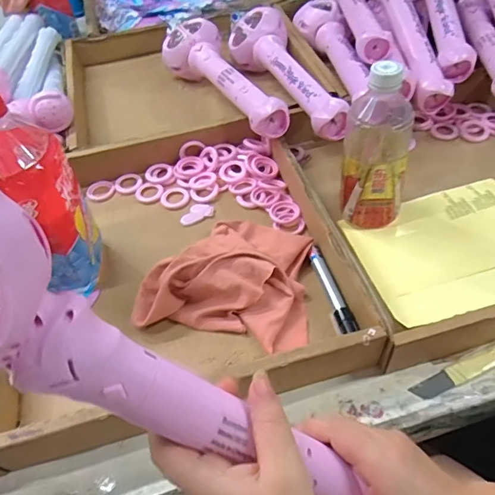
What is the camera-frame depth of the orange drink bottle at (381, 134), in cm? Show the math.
Opposite edges: (389, 60), (364, 229)
True size parallel to the image plane ≈ 18.3 cm
Apparent size = sqrt((389 - 364)^2 + (229 - 60)^2) = 171 px
Focal length ≈ 460 px
Distance from the camera = focal length * true size / apparent size = 460 * 18.3 / 171 = 49.2 cm
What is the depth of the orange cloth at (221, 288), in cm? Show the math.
Opposite edges: (131, 313), (306, 311)
True size parallel to the image plane ≈ 18.7 cm
Apparent size = sqrt((306 - 131)^2 + (313 - 311)^2) = 175 px
Distance from the camera = focal length * true size / apparent size = 460 * 18.7 / 175 = 49.2 cm
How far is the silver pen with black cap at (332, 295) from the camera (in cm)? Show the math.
Opposite edges: (311, 247), (355, 332)
True size parallel to the image plane ≈ 9.9 cm
Apparent size = sqrt((355 - 311)^2 + (332 - 247)^2) = 96 px
Distance from the camera = focal length * true size / apparent size = 460 * 9.9 / 96 = 47.4 cm
